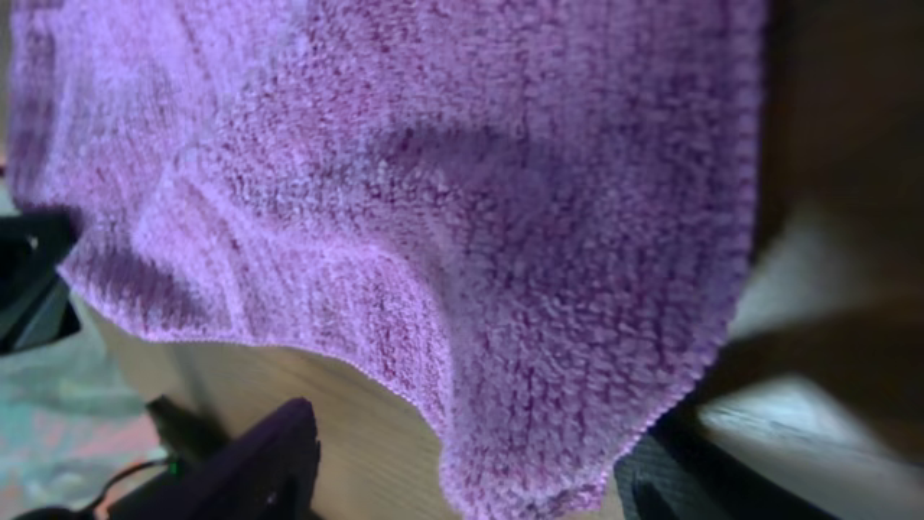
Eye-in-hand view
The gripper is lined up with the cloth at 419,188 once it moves 0.01m left and 0.05m up.
